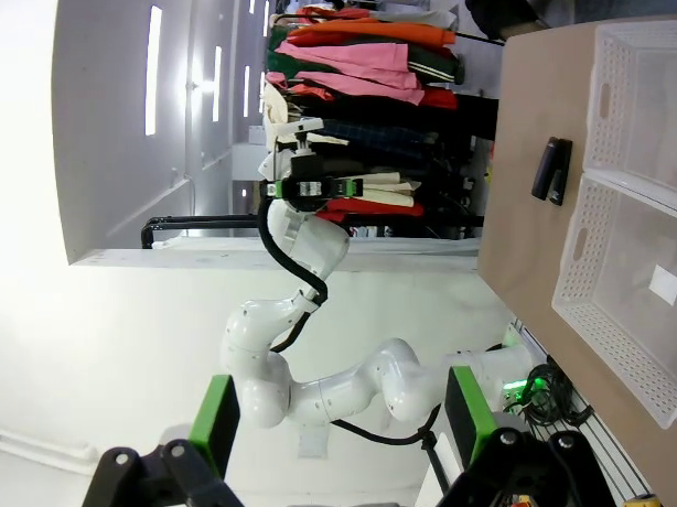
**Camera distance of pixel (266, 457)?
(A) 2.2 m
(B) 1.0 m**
(A) 2.2 m

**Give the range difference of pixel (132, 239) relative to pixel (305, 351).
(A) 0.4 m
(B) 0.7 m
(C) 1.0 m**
(B) 0.7 m

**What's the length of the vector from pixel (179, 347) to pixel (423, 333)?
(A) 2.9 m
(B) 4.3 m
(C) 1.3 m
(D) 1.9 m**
(C) 1.3 m

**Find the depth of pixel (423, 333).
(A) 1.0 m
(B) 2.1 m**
(B) 2.1 m

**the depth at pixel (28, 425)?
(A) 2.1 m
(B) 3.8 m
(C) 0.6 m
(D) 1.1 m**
(A) 2.1 m

